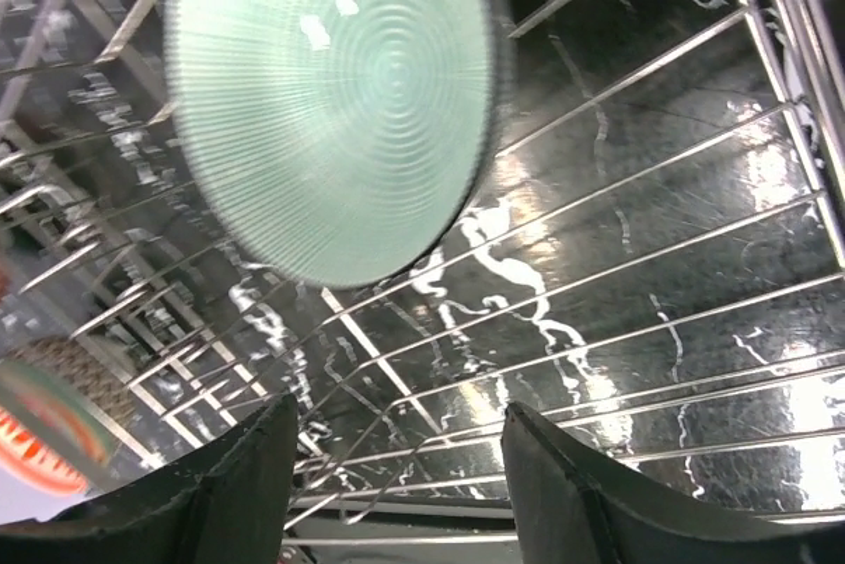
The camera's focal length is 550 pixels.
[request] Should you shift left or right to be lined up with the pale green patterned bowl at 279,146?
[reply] left
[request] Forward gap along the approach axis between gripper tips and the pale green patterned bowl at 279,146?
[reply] 0.089 m
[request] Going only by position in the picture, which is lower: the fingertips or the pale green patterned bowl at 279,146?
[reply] the fingertips
